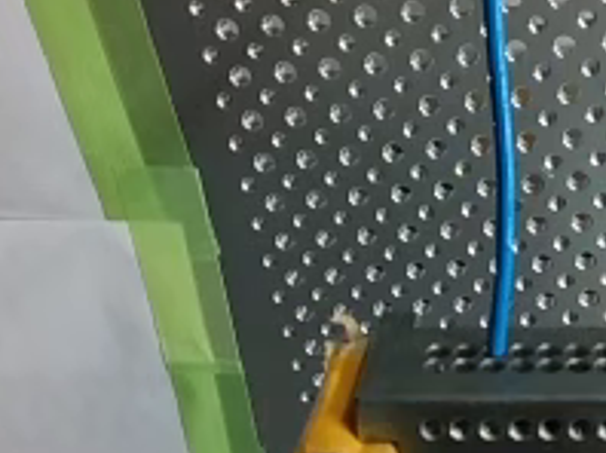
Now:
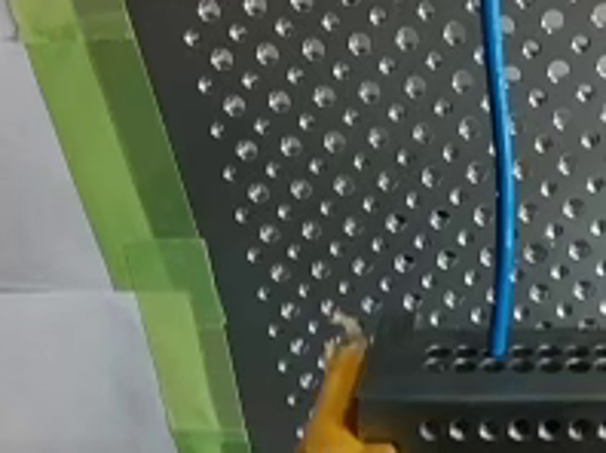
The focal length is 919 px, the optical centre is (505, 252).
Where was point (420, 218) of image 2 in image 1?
[417, 148]
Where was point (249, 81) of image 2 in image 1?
[242, 4]
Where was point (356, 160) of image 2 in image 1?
[352, 88]
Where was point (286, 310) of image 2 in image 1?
[280, 241]
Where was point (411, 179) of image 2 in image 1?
[408, 107]
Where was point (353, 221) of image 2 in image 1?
[349, 151]
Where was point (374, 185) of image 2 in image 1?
[370, 113]
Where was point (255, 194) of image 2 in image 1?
[249, 121]
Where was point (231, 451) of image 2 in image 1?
[225, 383]
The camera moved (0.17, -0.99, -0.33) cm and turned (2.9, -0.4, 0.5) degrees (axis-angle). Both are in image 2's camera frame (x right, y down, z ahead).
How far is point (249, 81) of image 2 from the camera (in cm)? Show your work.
In image 1: (242, 4)
Lens distortion: small
Corrected for the turn = (242, 4) rotated by (-2.9, 0.4, -0.5) degrees = (250, 56)
Disparity in y = 56 - 81 = -25 px
Pixels from centre = 56 - 252 = -196 px
Depth = (focal length * move down - pixels from centre * move ahead) / disparity = (919 * (-0.99) - (-196) * (-0.33)) / (-25) = (-909.81 - 64.68) / (-25) = -974.49 / (-25) = 39.0 cm
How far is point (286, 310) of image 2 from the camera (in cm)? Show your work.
In image 1: (280, 241)
Lens distortion: small
Corrected for the turn = (280, 241) rotated by (-2.9, 0.4, -0.5) degrees = (287, 289)
Disparity in y = 289 - 310 = -21 px
Pixels from centre = 289 - 252 = 37 px
Depth = (focal length * move down - pixels from centre * move ahead) / disparity = (919 * (-0.99) - 37 * (-0.33)) / (-21) = (-909.81 - (-12.21)) / (-21) = -897.6 / (-21) = 42.7 cm
